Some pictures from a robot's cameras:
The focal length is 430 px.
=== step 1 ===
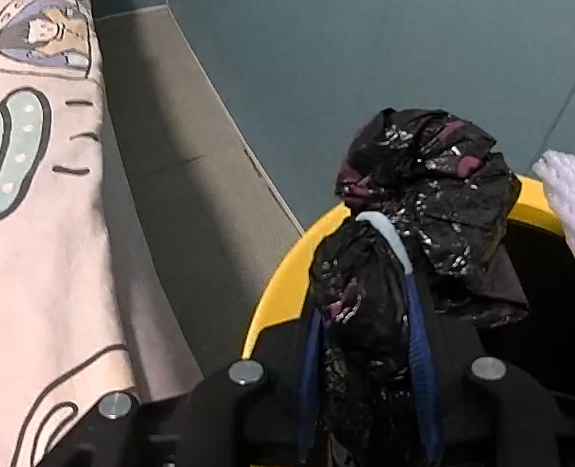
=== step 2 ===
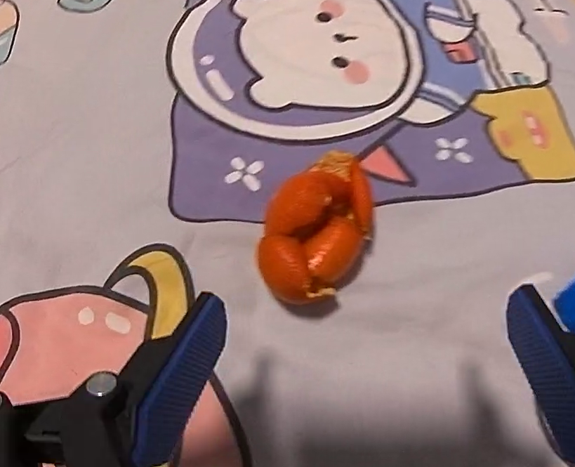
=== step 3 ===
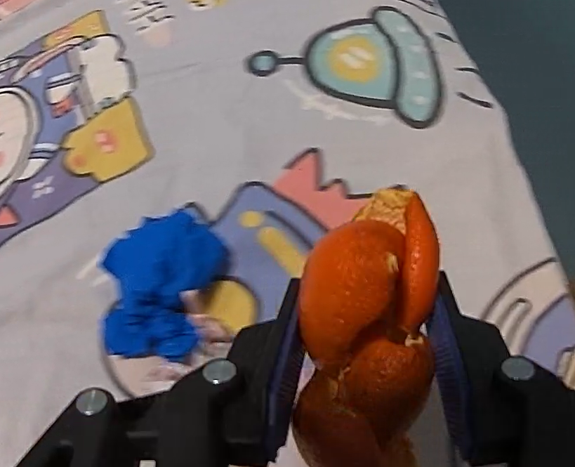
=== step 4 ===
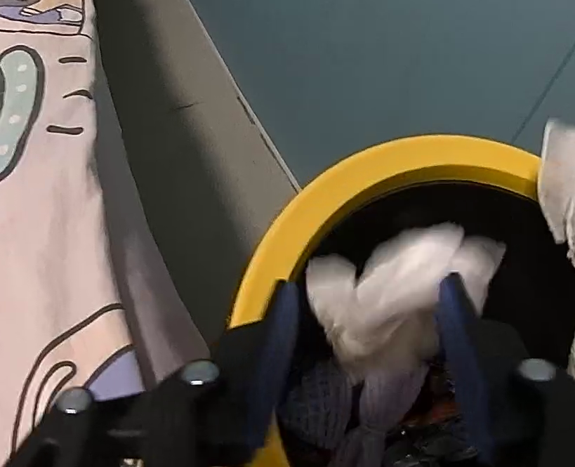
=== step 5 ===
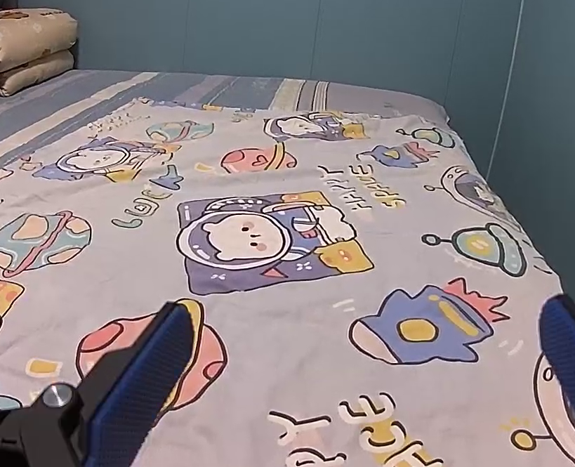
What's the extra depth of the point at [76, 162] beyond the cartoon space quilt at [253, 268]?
27.1 cm.
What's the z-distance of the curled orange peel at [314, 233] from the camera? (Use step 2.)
17.4 cm.
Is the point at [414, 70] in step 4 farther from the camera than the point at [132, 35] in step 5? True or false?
False.
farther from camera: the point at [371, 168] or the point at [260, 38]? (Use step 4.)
The point at [260, 38].
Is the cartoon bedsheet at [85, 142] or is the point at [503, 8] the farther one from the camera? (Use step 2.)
The point at [503, 8].
